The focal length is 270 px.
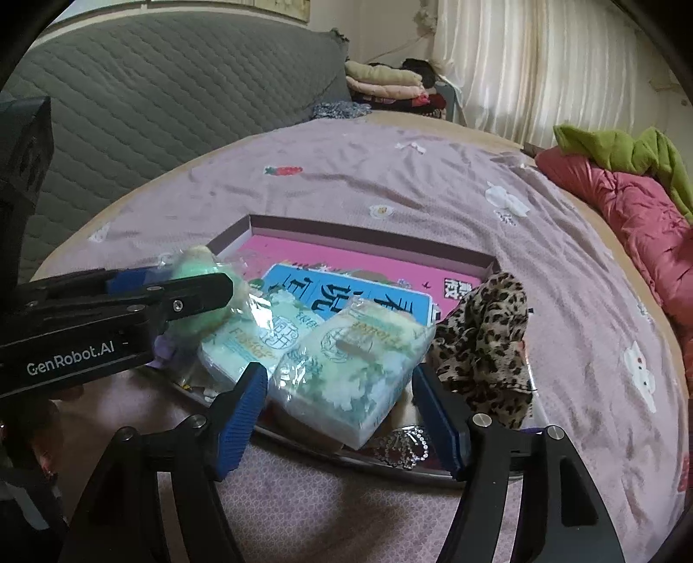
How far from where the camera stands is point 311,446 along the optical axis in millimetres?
117

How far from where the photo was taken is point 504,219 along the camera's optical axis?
1.154 ft

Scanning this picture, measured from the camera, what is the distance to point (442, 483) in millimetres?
114

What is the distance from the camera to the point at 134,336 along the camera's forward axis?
0.220ft

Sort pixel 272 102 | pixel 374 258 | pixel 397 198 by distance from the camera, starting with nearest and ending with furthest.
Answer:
pixel 374 258 → pixel 397 198 → pixel 272 102

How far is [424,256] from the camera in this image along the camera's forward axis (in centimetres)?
27.9

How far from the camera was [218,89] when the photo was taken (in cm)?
59.1

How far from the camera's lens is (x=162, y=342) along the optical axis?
138 mm

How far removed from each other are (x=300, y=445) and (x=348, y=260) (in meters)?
0.205

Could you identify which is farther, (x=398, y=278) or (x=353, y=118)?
(x=353, y=118)

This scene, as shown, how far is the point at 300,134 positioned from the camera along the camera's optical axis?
641 millimetres

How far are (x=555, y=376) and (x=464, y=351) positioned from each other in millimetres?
134

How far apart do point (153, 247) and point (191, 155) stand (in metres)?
0.490

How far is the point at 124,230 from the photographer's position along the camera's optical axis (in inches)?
12.42

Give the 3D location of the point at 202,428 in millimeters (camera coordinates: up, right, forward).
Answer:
(-41, -43, 68)

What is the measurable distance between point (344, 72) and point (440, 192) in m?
1.495

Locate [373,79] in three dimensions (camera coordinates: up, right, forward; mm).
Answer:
(1390, 202, 1288)

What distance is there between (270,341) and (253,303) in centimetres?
3.0

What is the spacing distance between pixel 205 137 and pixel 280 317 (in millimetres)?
770

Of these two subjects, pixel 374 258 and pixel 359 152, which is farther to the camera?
pixel 359 152

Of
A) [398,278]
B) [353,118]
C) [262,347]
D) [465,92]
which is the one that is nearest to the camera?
[262,347]

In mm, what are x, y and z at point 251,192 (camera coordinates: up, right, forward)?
(174, -151, 405)

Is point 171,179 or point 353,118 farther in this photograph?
point 353,118
